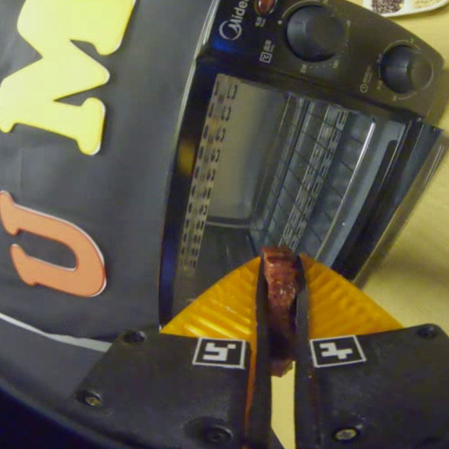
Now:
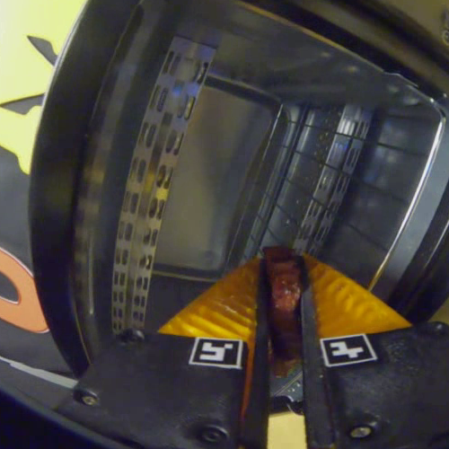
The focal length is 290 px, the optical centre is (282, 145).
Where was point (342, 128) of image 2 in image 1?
[327, 117]
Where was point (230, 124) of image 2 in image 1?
[256, 106]
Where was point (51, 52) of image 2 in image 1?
[96, 53]
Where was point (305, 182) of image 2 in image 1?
[305, 153]
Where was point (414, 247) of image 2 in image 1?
[362, 195]
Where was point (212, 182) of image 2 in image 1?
[244, 150]
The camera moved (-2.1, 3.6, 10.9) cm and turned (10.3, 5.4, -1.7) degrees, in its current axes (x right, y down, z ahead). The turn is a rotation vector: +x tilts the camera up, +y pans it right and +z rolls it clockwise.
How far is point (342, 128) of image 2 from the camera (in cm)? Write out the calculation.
Same point in image 1: (327, 117)
Lens distortion: small
With the camera's turn undone = (327, 117) rotated by (-10.3, -5.4, 1.7) degrees = (299, 170)
Shift in x = 299 − 342 = -43 px
Pixels from centre = 299 − 282 = 17 px
Depth = (focal length × move right − pixels from centre × move ahead) / shift = (290 × (-2.1) − 17 × 10.9) / (-43) = (-609 − 185.3) / (-43) = -794.3 / (-43) = 18.5 cm
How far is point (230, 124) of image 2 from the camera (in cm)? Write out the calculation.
Same point in image 1: (256, 106)
Lens distortion: too large to triangulate
Depth by eye ≈ 29.6 cm
